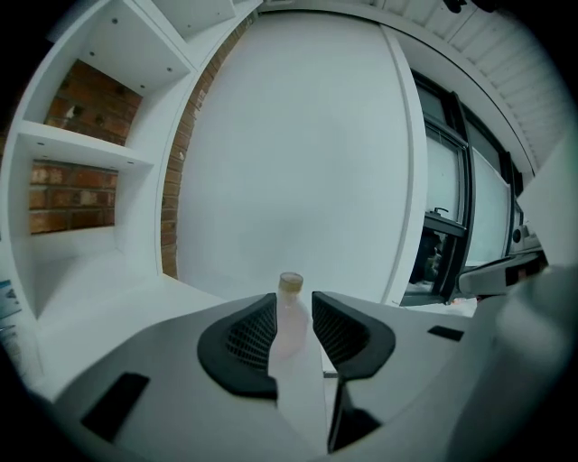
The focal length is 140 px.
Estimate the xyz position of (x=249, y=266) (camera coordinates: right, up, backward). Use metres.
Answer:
(-0.168, -0.154, -0.547)

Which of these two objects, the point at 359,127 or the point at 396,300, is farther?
the point at 396,300

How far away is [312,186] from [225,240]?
1.373 feet

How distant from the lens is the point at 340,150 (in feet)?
1.542

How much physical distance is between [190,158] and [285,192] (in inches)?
19.57

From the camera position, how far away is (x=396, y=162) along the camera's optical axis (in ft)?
1.493

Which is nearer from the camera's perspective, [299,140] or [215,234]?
[299,140]

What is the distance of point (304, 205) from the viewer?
0.504 metres

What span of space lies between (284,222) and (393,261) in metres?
0.499

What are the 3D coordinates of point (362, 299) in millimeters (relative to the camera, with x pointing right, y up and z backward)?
(325, -309, -528)

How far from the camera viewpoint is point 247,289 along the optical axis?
56.0cm

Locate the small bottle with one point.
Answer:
(291, 316)

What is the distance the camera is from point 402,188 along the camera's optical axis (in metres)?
0.465

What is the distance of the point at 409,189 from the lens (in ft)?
1.503

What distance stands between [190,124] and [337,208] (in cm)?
78.5

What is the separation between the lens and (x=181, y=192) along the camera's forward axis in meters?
0.537

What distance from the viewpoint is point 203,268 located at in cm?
56.8
